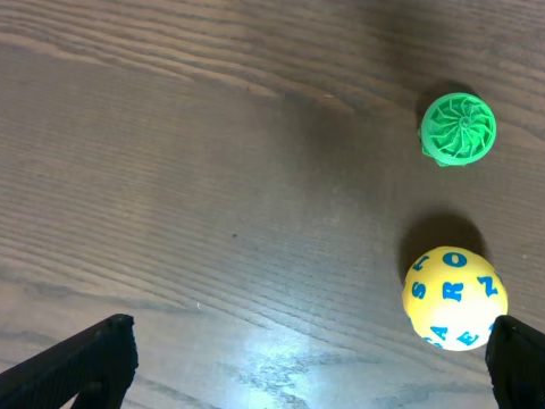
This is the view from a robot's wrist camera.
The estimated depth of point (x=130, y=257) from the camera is 312 millimeters.
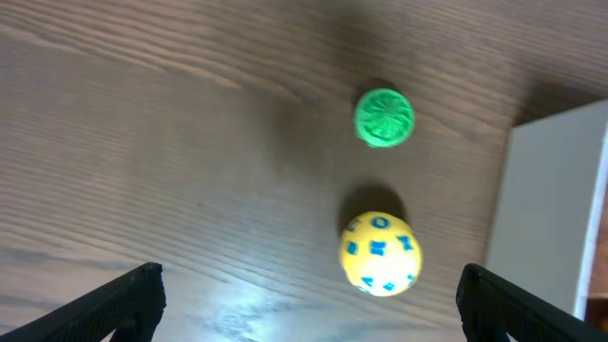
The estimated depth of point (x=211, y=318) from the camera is 280 millimeters.
